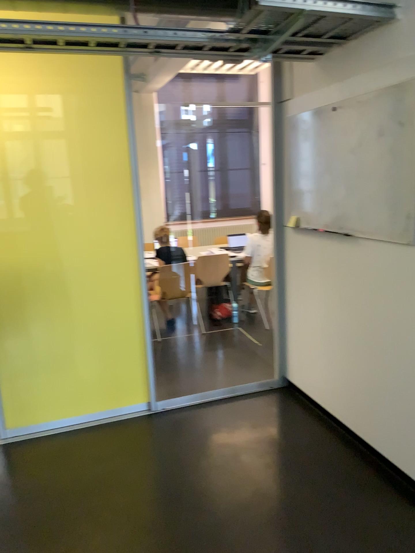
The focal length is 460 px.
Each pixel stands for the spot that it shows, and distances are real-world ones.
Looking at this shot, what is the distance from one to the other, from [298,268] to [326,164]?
812mm

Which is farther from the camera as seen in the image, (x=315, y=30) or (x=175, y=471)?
(x=175, y=471)

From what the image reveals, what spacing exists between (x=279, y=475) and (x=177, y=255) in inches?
106

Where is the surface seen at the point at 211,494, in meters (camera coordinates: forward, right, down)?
(2.43, 0.03, 1.19)

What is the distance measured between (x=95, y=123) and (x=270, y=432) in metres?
2.30

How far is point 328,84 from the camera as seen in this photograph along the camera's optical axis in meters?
2.67

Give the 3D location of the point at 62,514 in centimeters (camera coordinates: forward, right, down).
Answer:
(234, -73, 124)

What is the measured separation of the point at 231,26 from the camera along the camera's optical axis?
2189 mm

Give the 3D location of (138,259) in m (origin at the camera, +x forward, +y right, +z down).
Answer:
(3.21, -0.48, -0.08)

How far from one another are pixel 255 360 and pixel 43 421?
1882mm

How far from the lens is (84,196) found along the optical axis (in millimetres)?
3014

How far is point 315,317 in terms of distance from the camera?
3092 millimetres

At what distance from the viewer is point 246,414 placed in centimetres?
323

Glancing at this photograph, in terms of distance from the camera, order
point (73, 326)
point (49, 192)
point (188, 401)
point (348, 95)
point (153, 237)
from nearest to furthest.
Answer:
point (348, 95)
point (49, 192)
point (73, 326)
point (188, 401)
point (153, 237)

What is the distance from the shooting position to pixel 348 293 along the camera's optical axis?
2.70 meters

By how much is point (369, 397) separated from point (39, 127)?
8.38 ft

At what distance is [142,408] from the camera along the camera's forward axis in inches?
131

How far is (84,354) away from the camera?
320 centimetres

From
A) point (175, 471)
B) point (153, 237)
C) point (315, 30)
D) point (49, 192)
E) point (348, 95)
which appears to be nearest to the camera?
point (315, 30)

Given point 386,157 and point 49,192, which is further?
point 49,192

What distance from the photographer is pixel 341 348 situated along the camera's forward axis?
111 inches

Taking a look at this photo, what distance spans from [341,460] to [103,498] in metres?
1.36

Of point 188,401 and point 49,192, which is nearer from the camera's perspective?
point 49,192
